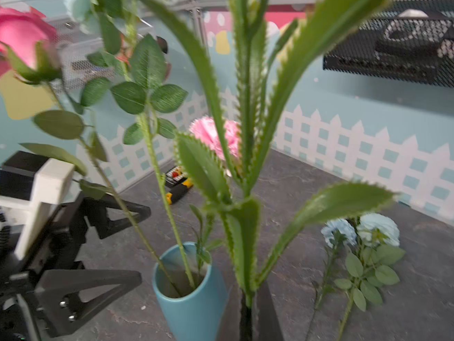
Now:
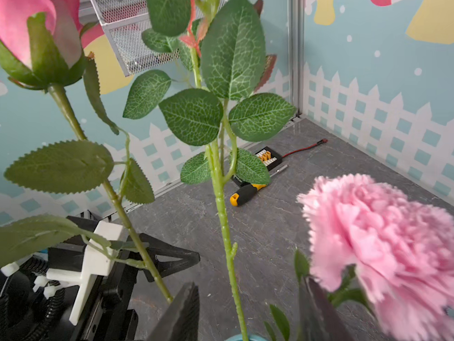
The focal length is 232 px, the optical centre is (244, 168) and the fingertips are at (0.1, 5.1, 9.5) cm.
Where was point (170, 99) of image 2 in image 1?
[115, 86]
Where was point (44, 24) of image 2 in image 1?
[42, 45]
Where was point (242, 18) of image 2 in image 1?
[150, 46]
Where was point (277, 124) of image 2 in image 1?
[179, 102]
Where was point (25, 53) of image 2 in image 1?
[30, 61]
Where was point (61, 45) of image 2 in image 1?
[51, 57]
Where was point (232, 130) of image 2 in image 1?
[153, 107]
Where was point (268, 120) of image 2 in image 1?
[173, 99]
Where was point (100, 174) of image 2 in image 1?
[77, 131]
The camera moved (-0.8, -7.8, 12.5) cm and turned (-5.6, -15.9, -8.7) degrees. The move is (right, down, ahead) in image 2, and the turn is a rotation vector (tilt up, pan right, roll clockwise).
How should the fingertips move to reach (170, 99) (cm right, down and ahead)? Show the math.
Match in image 1: (115, 86)
Lens distortion: small, but non-square pixels can throw off triangulation
Depth ≈ 13.2 cm
Right of the camera ≈ -4.2 cm
Down from the camera ≈ -3.6 cm
From the fingertips = (right, down, depth) - fingertips = (-4.2, -3.6, 13.2) - (0.1, 5.1, 9.5) = (-4.3, -8.7, 3.7) cm
Would closing now pinch that exact spot? no
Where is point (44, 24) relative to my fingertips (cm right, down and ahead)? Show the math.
Match in image 1: (42, 45)
Lens distortion: small
Without the rotation = (42, 45) rotated by (5.6, 15.9, 8.7) degrees = (146, 16)
Shift in x = 146 - 44 = 102 px
Pixels from centre = 146 - 244 = -98 px
Depth = (focal length * move right - pixels from centre * move ahead) / shift = (232 * (-0.8) - (-98) * 12.5) / 102 = (-185.6 - (-1225)) / 102 = 1039.4 / 102 = 10.2 cm
Right of the camera ≈ -8.8 cm
Down from the camera ≈ -6.0 cm
From the fingertips = (right, down, depth) - fingertips = (-8.8, -6.0, 10.2) - (0.1, 5.1, 9.5) = (-8.9, -11.1, 0.7) cm
Would closing now pinch that exact spot? no
